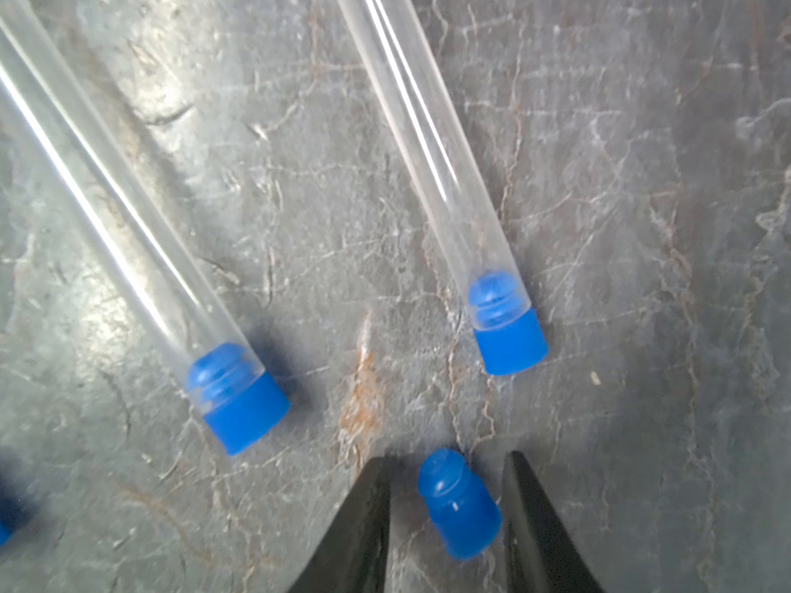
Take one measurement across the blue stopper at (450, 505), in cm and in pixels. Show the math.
True size ≈ 1.6 cm
Edges: (430, 516), (485, 488)
Size in pixels = √((485 - 430)² + (516 - 488)²) = 62 px
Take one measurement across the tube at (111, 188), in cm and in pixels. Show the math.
True size ≈ 1.7 cm
Edges: (74, 213), (134, 173)
Size in pixels = √((134 - 74)² + (213 - 173)²) = 72 px
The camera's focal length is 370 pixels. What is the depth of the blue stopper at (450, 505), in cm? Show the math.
Distance = focal length × true size / size in pixels = 370 × 1.6 / 62 = 9.5 cm
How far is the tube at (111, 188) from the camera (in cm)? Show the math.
Distance = focal length × true size / size in pixels = 370 × 1.7 / 72 = 8.7 cm
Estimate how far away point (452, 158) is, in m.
0.09
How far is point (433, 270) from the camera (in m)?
0.10
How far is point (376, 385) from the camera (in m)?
0.10
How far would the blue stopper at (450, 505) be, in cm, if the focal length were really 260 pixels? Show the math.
Distance = focal length × true size / size in pixels = 260 × 1.6 / 62 = 6.7 cm
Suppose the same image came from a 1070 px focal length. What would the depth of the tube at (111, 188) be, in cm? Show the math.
Distance = focal length × true size / size in pixels = 1070 × 1.7 / 72 = 25.3 cm
